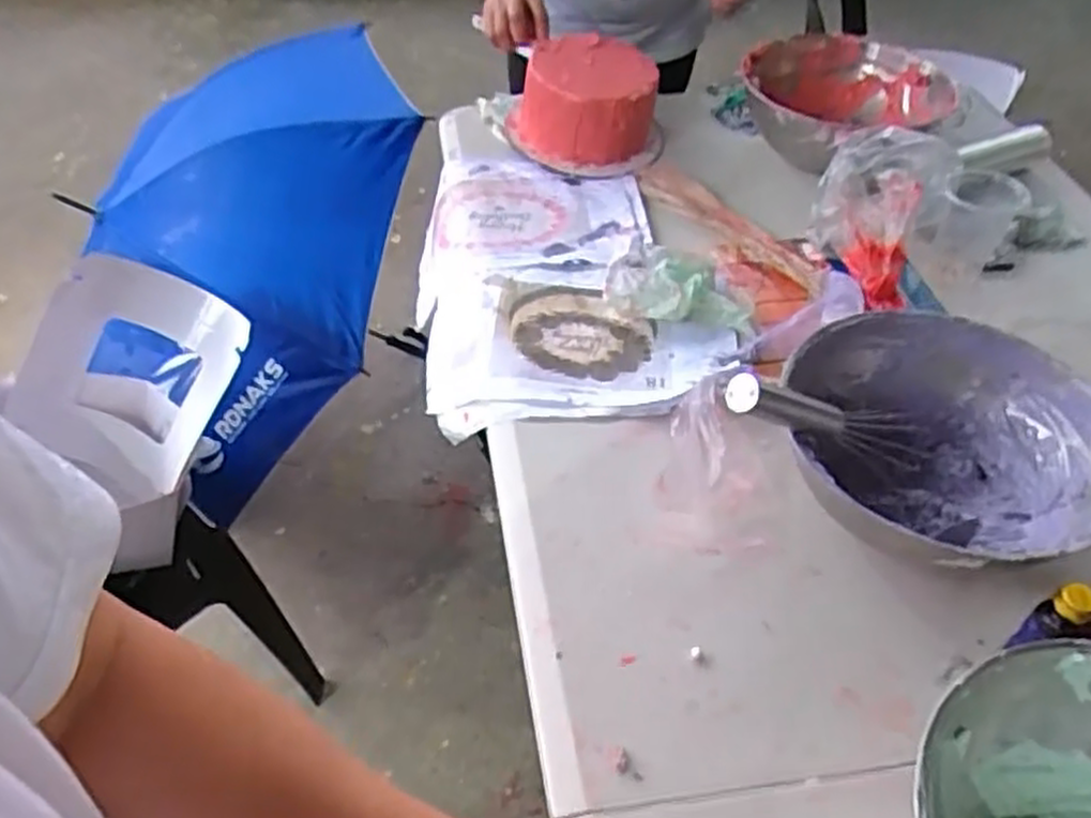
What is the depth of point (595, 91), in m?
0.99
